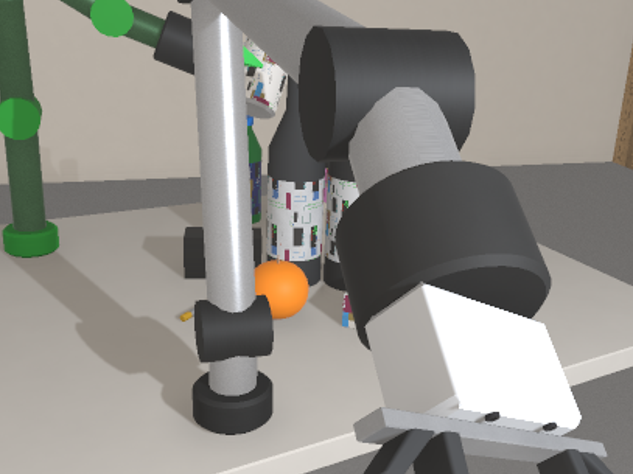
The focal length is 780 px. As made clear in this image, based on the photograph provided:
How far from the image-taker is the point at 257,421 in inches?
28.96

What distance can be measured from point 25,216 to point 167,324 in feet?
1.043

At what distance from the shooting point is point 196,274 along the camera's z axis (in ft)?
3.543

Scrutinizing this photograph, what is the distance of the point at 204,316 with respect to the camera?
70.3 centimetres

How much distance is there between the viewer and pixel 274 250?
3.461 ft

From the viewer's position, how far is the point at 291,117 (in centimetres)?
100.5

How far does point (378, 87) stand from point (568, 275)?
0.902 meters

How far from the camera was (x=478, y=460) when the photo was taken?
1.738m

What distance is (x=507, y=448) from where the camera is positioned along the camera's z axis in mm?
255

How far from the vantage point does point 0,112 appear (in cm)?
106.3

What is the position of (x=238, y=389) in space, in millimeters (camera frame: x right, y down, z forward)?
(-72, 143, 732)

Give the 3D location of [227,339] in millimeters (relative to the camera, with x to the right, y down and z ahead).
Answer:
(-79, 92, 704)

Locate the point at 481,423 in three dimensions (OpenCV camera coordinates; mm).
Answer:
(53, 60, 246)

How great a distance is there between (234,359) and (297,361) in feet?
0.531

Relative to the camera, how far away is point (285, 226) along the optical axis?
3.393ft
